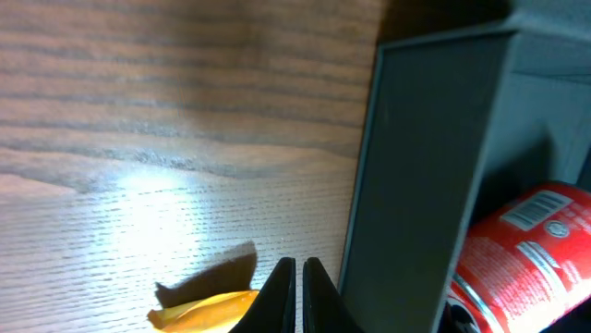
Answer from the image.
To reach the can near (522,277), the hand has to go right.
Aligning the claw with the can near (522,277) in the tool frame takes 0.12m right and 0.05m down.
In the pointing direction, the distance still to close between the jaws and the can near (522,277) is 0.05m.
